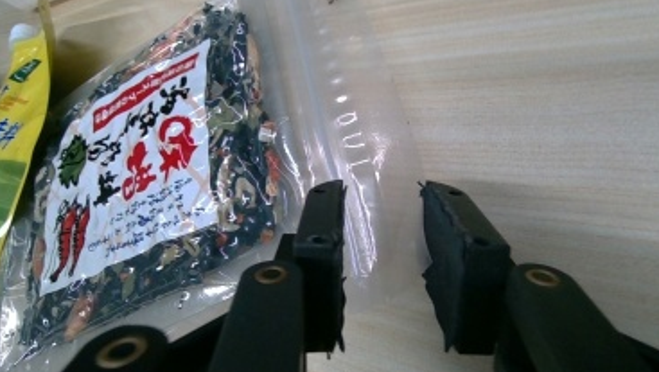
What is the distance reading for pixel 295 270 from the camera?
0.072 meters

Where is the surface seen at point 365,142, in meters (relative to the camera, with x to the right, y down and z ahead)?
(0.013, -0.016, 0.141)

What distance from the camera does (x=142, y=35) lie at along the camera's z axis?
0.815ft

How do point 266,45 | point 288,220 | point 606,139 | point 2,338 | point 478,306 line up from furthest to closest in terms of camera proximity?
point 2,338 → point 266,45 → point 288,220 → point 606,139 → point 478,306

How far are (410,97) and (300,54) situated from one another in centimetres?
5.7

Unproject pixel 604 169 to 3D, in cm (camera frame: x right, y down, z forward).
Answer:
(7.4, -0.4, 10.1)

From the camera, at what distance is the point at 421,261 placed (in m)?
0.103

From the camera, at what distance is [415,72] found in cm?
14.0

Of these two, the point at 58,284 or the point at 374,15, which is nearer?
the point at 374,15

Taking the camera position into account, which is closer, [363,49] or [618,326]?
[618,326]

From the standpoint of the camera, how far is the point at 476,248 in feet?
0.228

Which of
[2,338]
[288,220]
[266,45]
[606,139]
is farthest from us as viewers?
[2,338]

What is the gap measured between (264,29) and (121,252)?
12.1 centimetres

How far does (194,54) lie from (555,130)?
0.162 meters

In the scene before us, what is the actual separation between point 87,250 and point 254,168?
0.102 m

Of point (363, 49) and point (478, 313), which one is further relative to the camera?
point (363, 49)

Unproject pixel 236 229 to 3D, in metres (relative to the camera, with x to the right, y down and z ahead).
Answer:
(-0.036, 0.017, 0.152)

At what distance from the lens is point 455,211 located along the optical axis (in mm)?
82

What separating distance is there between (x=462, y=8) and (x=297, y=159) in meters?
0.083

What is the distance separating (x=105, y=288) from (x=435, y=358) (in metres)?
0.147

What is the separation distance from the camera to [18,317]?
0.217 metres

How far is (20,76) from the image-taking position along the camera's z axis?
0.282 metres

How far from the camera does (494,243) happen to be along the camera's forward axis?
0.070m
